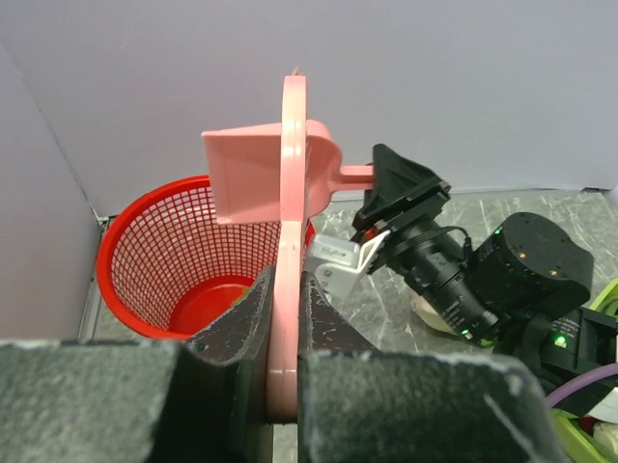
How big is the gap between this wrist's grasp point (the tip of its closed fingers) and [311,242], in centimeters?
16.4

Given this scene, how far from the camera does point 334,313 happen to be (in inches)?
3.88

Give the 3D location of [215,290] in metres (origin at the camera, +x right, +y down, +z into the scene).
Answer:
(-0.159, 0.098, 0.653)

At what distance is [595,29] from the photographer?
0.609 metres

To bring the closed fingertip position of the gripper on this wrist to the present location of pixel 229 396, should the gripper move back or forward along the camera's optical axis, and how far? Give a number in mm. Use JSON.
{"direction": "back", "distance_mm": 97}

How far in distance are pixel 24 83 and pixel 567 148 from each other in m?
1.008

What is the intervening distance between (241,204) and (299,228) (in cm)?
25.6

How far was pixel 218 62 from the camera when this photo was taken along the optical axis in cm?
56.2

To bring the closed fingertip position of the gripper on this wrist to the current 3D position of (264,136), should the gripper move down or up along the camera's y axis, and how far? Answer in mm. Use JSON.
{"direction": "up", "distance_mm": 103}

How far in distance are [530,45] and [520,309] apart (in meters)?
0.536

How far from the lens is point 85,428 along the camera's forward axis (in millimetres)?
31

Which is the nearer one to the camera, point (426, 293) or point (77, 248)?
point (426, 293)

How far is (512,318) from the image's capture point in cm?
29.2

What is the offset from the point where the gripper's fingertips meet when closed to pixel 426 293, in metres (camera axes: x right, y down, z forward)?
(0.110, 0.035, 0.182)

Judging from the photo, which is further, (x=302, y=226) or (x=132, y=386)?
(x=302, y=226)

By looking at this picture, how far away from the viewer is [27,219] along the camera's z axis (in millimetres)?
505

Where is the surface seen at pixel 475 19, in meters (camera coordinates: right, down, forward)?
(0.256, -0.327, 0.570)

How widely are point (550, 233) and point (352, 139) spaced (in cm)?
48.7

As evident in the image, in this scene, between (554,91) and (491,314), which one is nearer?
(491,314)

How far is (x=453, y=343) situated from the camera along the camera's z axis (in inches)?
24.77

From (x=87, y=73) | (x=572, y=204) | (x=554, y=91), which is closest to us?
(x=87, y=73)

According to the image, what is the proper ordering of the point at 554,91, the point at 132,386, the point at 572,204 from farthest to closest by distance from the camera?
the point at 572,204 → the point at 554,91 → the point at 132,386

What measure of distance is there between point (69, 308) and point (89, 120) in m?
0.302

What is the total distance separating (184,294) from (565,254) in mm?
538

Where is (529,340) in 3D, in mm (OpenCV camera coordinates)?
(169, 82, 285)

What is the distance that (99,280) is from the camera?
0.412 metres

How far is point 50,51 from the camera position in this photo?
20.26 inches
